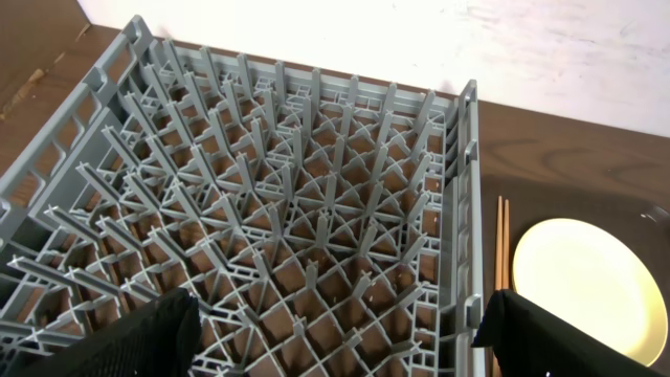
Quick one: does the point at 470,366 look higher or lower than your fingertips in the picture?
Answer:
In the picture, the point at 470,366 appears lower than the fingertips.
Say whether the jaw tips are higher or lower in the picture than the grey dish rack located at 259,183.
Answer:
The jaw tips are lower in the picture.
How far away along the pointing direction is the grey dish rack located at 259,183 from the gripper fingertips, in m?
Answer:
The grey dish rack located at 259,183: 0.341 m.
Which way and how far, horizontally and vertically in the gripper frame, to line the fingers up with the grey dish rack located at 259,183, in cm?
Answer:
The gripper should go 10.5 cm left and 12.2 cm down.
